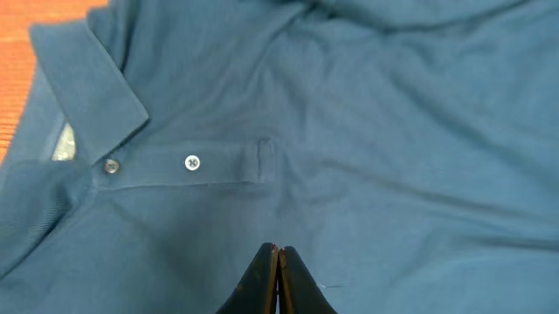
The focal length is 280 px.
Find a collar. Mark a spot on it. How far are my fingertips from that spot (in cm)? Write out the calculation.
Where the fingertips would meet: pixel (277, 258), depth ≈ 9.5 cm
Collar: pixel (92, 79), depth ≈ 23.2 cm
Forward = object depth - fingertip depth = 23.2 - 9.5 = 13.7 cm
Right of the fingertips ≈ -15.5 cm
Down from the fingertips ≈ -9.8 cm
Total distance = √(forward² + right² + down²) = √(13.7² + (-15.5)² + (-9.8)²) = 22.9 cm
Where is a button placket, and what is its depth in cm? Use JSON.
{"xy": [193, 163], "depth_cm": 23.5}
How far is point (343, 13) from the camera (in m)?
0.263
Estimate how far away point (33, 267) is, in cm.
21.1
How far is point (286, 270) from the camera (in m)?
0.074
